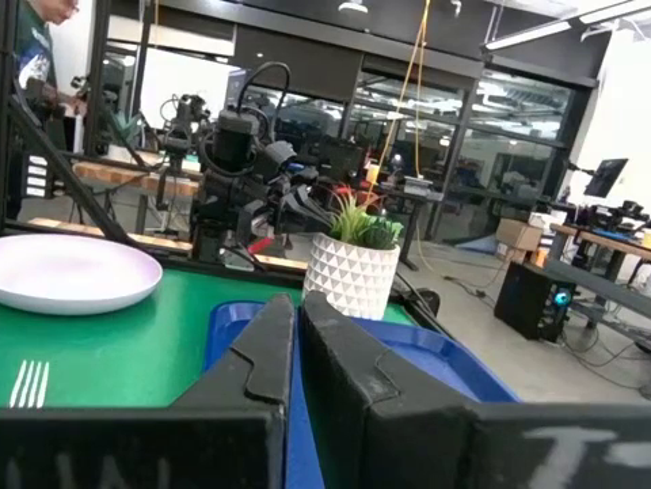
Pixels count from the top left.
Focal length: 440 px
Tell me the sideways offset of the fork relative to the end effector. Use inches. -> 8 to the left
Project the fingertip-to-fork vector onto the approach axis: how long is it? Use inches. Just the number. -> 8
